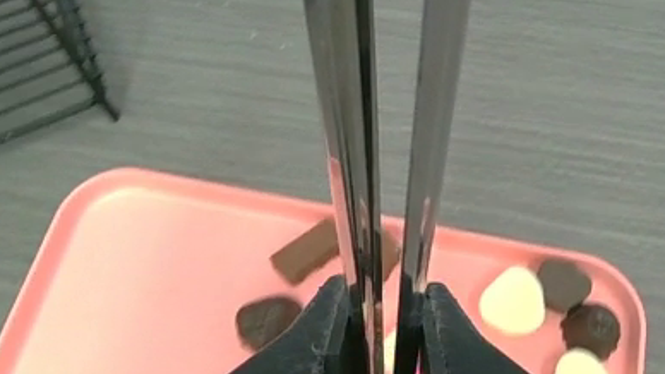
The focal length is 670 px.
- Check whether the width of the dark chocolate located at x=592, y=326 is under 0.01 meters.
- no
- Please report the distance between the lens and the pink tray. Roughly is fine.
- about 0.35 meters
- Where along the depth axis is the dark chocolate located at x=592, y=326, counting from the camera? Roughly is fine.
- about 0.32 meters
